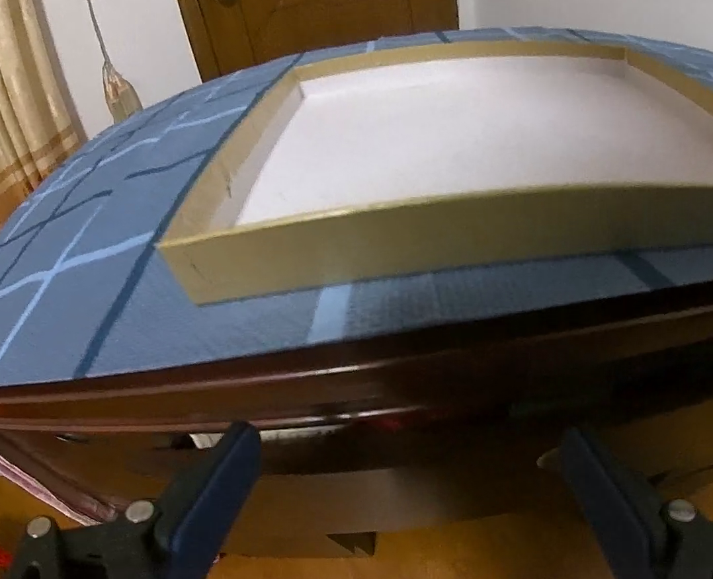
From the spot at pixel <375, 170>, how far is the spot at pixel <602, 225>? Answer in mm.
Approx. 124 millimeters.
From the spot at pixel <670, 549>, how far is the spot at pixel <129, 225>? Answer in mm.
Approx. 302 millimeters.
From the spot at pixel <144, 129>, how far is the spot at pixel <77, 408>? Answer in mm.
Approx. 446 millimeters.
which is nearer, the spot at pixel <670, 549> or the spot at pixel <144, 129>
The spot at pixel <670, 549>.
